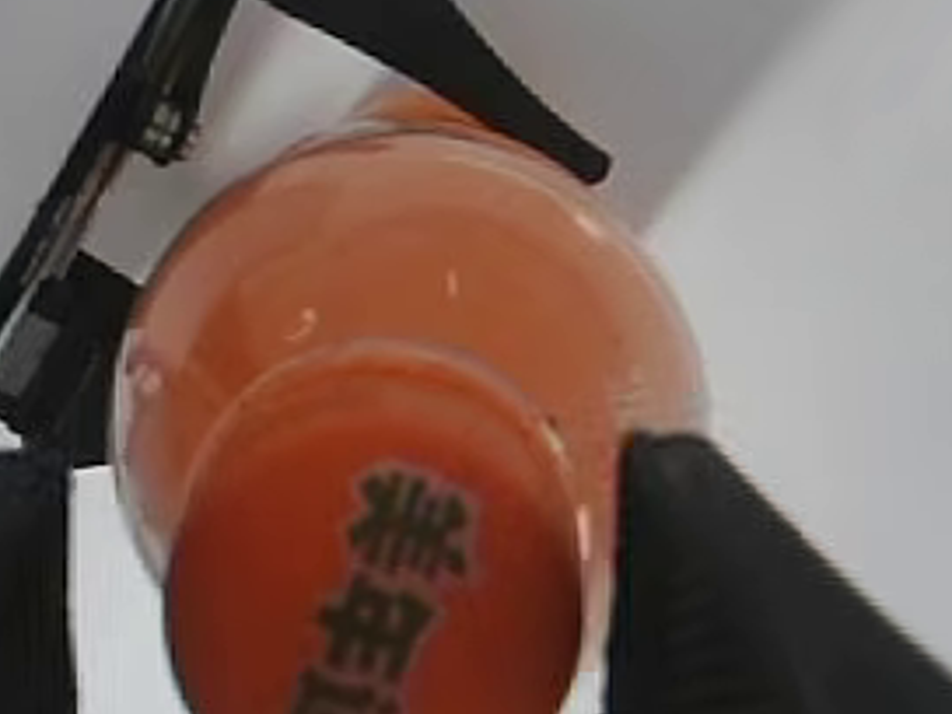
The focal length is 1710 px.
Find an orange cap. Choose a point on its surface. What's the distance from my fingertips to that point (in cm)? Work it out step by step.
Where the fingertips would meet: at (345, 575), depth ≈ 12.1 cm
Orange cap: at (372, 575), depth ≈ 11.3 cm
Forward = object depth − fingertip depth = 11.3 − 12.1 = -0.8 cm
Right of the fingertips ≈ 0.2 cm
Down from the fingertips ≈ -0.2 cm
Straight-line distance = √(forward² + right² + down²) = √((-0.8)² + 0.2² + (-0.2)²) = 0.8 cm
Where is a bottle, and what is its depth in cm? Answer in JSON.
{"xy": [397, 351], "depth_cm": 12.0}
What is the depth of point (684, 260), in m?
0.345
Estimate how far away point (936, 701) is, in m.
0.085
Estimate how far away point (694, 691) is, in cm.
9.7
